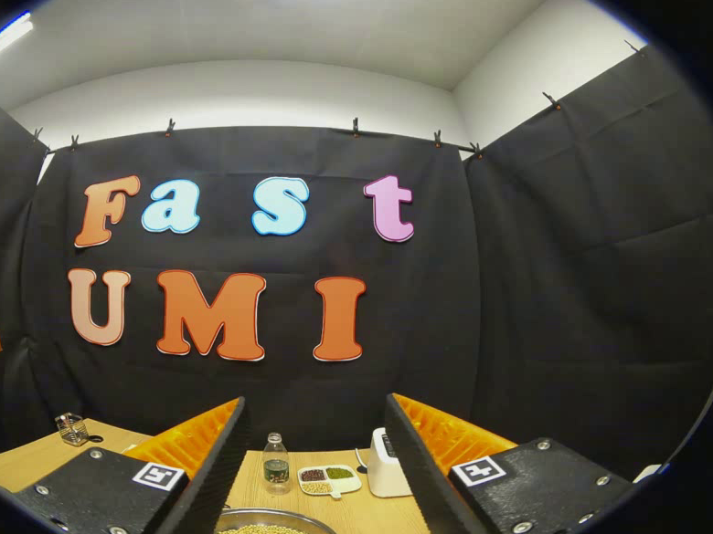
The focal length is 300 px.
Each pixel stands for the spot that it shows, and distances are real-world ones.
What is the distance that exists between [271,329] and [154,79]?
7.528ft

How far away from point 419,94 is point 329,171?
204.6 cm

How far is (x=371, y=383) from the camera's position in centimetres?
87.3

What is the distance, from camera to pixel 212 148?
2.958 feet

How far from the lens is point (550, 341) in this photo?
74.1 centimetres

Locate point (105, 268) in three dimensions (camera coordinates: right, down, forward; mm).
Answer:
(-794, 2, 677)

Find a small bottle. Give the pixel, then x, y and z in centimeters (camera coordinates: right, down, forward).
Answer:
(276,464), at (-14.9, 47.7, 46.7)

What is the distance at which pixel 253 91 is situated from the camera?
1.727 meters

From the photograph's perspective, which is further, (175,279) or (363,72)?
(363,72)

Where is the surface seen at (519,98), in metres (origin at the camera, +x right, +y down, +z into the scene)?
(1.271, -1.388, 1.543)

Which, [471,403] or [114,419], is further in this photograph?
[471,403]

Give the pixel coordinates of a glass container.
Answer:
(73, 429)

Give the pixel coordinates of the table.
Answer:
(385, 529)

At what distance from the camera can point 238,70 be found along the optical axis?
1.711 meters

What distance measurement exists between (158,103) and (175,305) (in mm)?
1784

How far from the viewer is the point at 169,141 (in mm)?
849

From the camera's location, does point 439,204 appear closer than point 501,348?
No

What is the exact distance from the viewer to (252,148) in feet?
3.122

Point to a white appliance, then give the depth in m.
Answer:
[383, 474], 0.465 m

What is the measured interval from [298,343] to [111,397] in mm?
686

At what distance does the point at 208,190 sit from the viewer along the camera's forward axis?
858 millimetres
